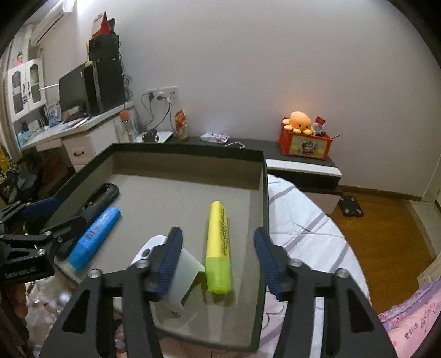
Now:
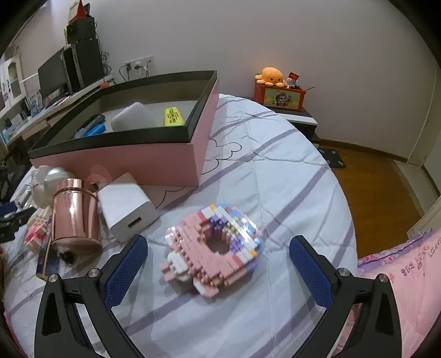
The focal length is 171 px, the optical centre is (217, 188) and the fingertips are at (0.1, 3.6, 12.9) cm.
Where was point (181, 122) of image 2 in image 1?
[237, 259]
